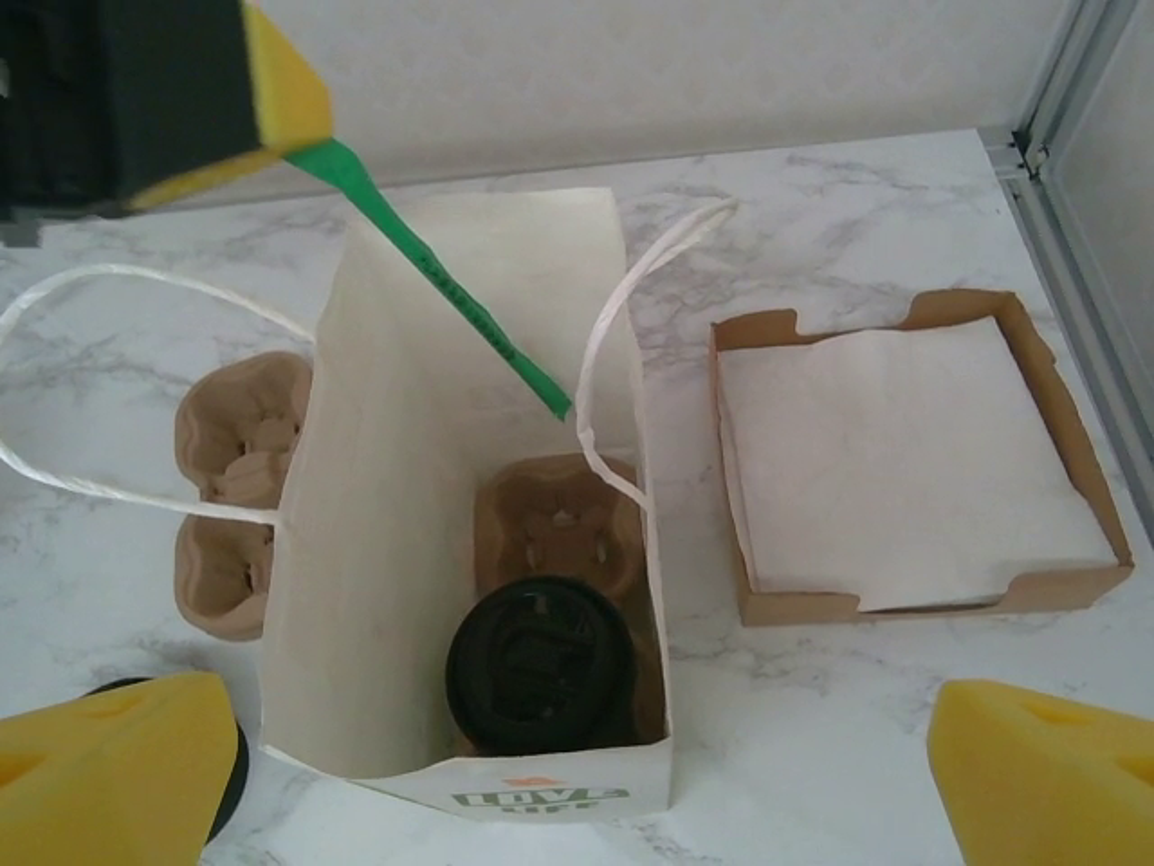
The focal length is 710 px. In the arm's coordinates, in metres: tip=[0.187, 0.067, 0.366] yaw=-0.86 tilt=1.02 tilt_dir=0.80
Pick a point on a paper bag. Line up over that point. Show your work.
Paper bag: pixel (406, 451)
Where the gripper would land: (675, 856)
Gap right in the image ≈ -0.112 m
Gap up in the image ≈ 0.160 m
Image right, in the arm's axes = (cos(yaw), sin(yaw)) = (cos(-0.86), sin(-0.86)) = (0.652, -0.758)
Image up, in the arm's axes = (-sin(yaw), cos(yaw)) = (0.758, 0.652)
Move = gap right × image right + gap up × image up = -0.112 × (0.652, -0.758) + 0.160 × (0.758, 0.652) = (0.048, 0.189) m
Goal = tip + move = (0.187, 0.067) + (0.048, 0.189) = (0.235, 0.256) m
Distance to move = √(0.048² + 0.189²) = 0.195 m
Lined up before moving (within 0.02 m)? 0.195 ≥ 0.02, so no
